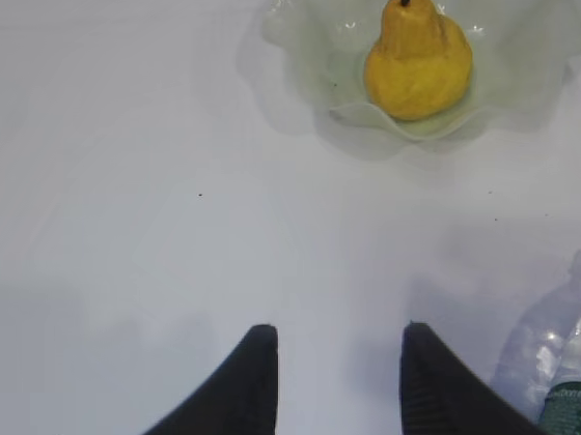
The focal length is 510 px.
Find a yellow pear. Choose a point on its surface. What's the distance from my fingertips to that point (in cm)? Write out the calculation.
Where the fingertips would meet: at (338, 361), depth: about 12.0 cm
Yellow pear: at (417, 73), depth: about 33.0 cm
Ahead = object depth - fingertip depth = 33.0 - 12.0 = 21.0 cm
Right of the fingertips: about 5.5 cm
Down from the fingertips: about -13.1 cm
Distance = sqrt(ahead^2 + right^2 + down^2) = sqrt(21.0^2 + 5.5^2 + (-13.1)^2) = 25.4 cm
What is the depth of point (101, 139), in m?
0.37
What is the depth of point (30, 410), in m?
0.28
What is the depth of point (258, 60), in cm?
41.0
